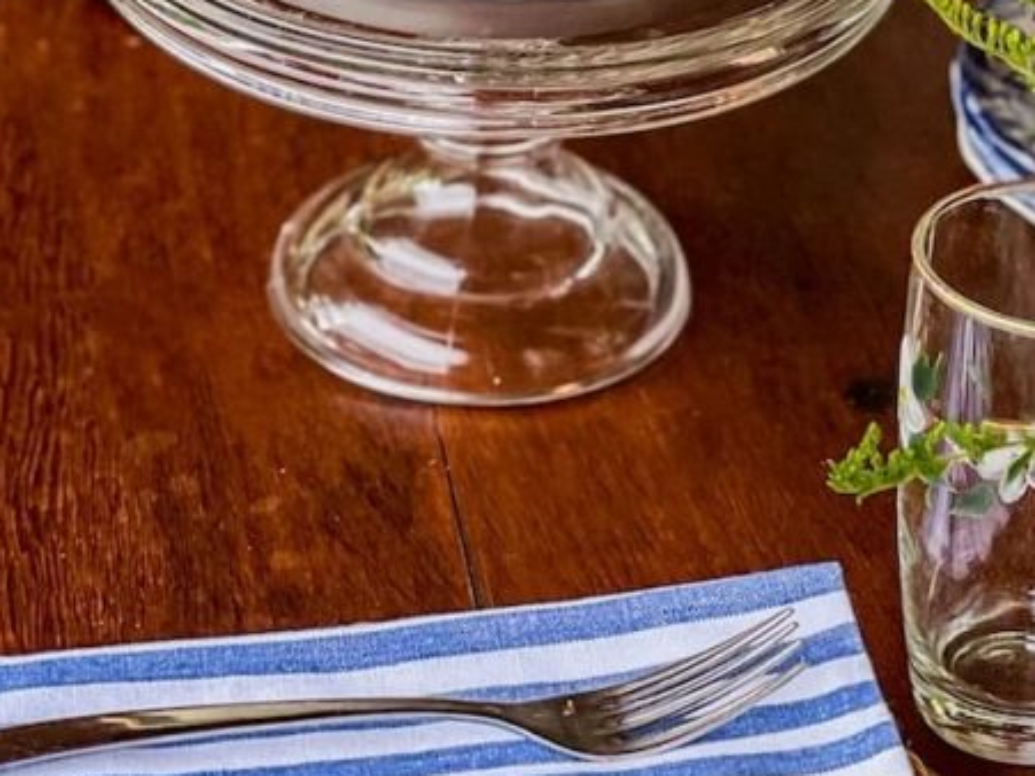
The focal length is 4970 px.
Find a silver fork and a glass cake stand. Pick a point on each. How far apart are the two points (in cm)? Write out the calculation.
Silver fork: pixel (556, 717), depth ~ 120.1 cm
Glass cake stand: pixel (489, 129), depth ~ 127.4 cm
Difference across the image ~ 13.9 cm
Depth difference = 127.4 - 120.1 = 7.3 cm
Total distance = sqrt(difference across the image**2 + depth difference**2) = sqrt(13.9**2 + 7.3**2) = 15.7 cm
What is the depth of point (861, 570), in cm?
127.0
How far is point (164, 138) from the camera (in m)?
1.432
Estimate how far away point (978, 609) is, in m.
1.213
